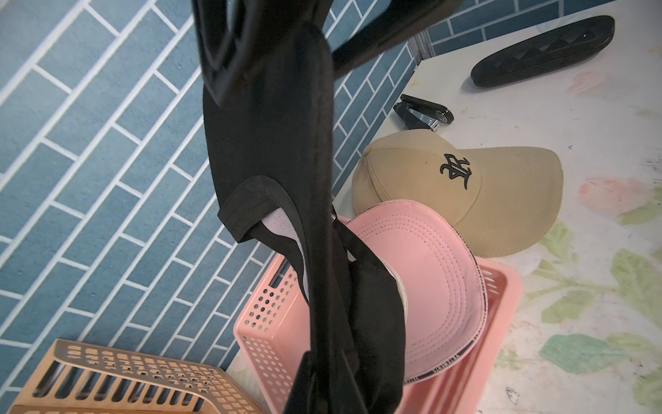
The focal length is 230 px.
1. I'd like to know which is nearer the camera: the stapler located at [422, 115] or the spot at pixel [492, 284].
In this photo, of the stapler located at [422, 115] and the spot at pixel [492, 284], the one closer to the camera is the spot at pixel [492, 284].
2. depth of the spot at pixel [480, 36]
Relative to the camera, the spot at pixel [480, 36] sits at a depth of 50.0 cm.
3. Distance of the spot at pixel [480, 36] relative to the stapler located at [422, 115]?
Taking depth into account, the stapler located at [422, 115] and the spot at pixel [480, 36] are 23.4 cm apart.
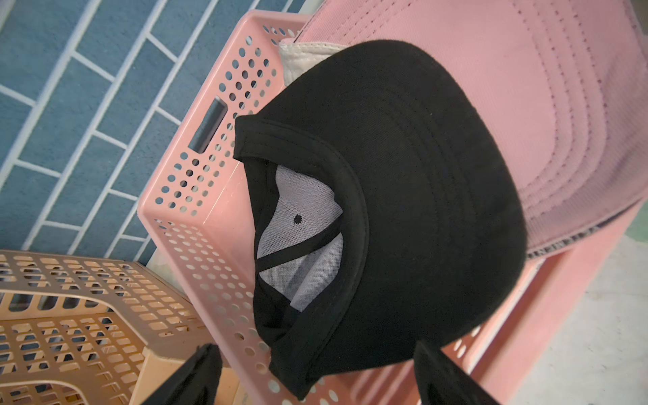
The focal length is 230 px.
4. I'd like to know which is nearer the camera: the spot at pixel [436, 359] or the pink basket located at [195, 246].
In this photo, of the spot at pixel [436, 359] and the pink basket located at [195, 246], the one closer to the camera is the spot at pixel [436, 359].
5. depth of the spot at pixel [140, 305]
Relative to the camera, the spot at pixel [140, 305] sits at a depth of 24.6 cm.
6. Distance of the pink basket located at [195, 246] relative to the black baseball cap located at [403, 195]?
Taking depth into account, the black baseball cap located at [403, 195] and the pink basket located at [195, 246] are 23.6 cm apart.
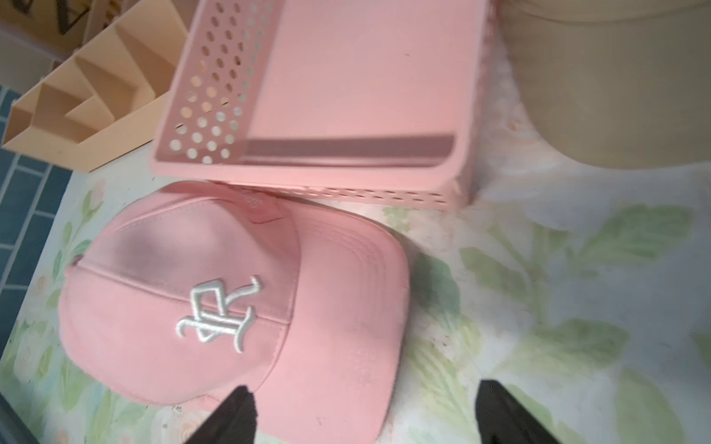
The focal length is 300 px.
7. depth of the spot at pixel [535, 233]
Relative to the camera, the spot at pixel [535, 233] sits at a depth of 18.8 cm.
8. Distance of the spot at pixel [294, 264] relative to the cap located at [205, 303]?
Taking depth into account, the cap located at [205, 303] and the spot at pixel [294, 264] are 5.9 cm apart.
